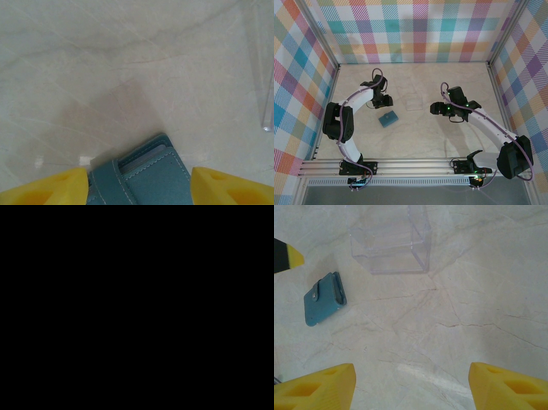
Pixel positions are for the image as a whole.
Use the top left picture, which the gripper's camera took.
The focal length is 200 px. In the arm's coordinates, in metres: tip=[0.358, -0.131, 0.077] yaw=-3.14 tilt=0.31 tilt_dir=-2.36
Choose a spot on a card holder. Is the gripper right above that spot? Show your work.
Card holder: at (148, 188)
Going straight down, the gripper lands at: (121, 131)
Gap right in the image ≈ 0.015 m
Gap up in the image ≈ -0.036 m
Image right, in the arm's axes = (cos(yaw), sin(yaw)) = (cos(-3.14), sin(-3.14)) = (-1.000, -0.002)
Image up, in the arm's axes = (-sin(yaw), cos(yaw)) = (0.002, -1.000)
Move = gap right · image right + gap up · image up = 0.015 · (-1.000, -0.002) + (-0.036) · (0.002, -1.000) = (-0.015, 0.036) m
Target = tip + move = (0.358, -0.131) + (-0.015, 0.036) = (0.343, -0.095) m
Length of the move = √((-0.015)² + 0.036²) = 0.039 m
Lined up (within 0.02 m)? 0.039 ≥ 0.02, so no
